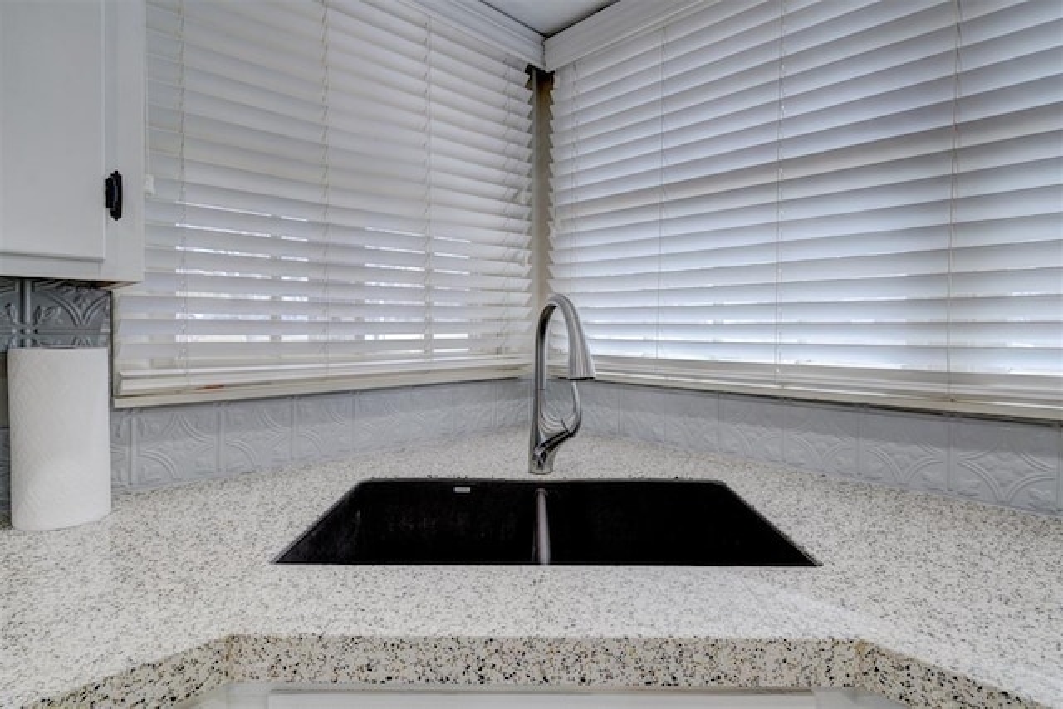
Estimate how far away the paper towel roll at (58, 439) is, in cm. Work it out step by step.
Opposite edges: (58, 348), (59, 529)
True size ≈ 28.9 cm
Size in pixels = sqrt((59 - 58)^2 + (529 - 348)^2) = 181 px
Focal length ≈ 510 px
Depth = focal length * true size / size in pixels = 510 * 28.9 / 181 = 81.4 cm
